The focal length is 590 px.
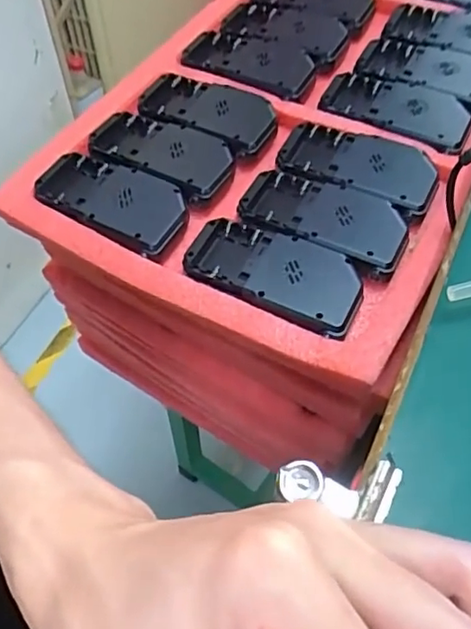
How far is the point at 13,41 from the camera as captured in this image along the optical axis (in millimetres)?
951

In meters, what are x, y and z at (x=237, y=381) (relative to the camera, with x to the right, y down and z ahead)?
(0.001, 0.052, 0.454)

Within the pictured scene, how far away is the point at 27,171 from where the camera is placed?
43.3 centimetres

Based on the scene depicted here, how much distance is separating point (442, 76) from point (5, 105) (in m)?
0.80

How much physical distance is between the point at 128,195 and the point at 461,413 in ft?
0.87

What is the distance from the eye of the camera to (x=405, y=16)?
565 millimetres

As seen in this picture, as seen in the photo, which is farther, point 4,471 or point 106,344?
point 106,344

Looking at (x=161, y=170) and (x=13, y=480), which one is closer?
(x=13, y=480)

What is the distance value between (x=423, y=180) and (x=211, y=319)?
0.18 meters

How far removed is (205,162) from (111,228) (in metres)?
0.09

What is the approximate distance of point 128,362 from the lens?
0.57 metres

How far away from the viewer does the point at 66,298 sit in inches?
21.38

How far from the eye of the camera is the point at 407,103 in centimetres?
47.3

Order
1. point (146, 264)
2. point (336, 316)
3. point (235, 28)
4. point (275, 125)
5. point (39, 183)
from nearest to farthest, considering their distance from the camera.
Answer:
point (336, 316)
point (146, 264)
point (39, 183)
point (275, 125)
point (235, 28)

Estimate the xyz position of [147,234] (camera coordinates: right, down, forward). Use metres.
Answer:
(-0.059, -0.053, 0.399)

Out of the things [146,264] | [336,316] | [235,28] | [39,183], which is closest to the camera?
[336,316]

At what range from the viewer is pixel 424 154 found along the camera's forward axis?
44.6 centimetres

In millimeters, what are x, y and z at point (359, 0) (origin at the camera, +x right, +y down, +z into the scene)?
(115, -290, 558)

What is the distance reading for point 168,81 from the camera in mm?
513

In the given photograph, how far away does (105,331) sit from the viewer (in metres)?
0.54

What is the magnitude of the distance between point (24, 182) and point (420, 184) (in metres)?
0.28

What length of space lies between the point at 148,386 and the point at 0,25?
67.1cm

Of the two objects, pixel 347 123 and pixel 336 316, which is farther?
pixel 347 123
